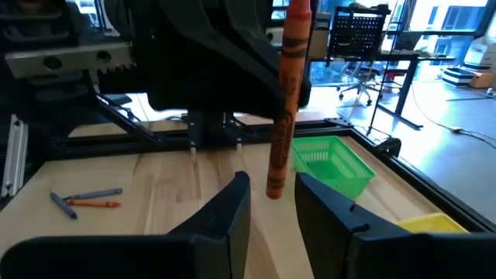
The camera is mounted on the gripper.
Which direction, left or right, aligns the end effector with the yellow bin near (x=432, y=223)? Right.
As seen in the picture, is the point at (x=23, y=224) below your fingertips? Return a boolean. True.
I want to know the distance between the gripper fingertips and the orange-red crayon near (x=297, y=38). 5.8 centimetres.
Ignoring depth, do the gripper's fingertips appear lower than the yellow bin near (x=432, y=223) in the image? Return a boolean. False.
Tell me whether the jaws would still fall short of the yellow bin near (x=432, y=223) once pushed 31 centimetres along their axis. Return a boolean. False
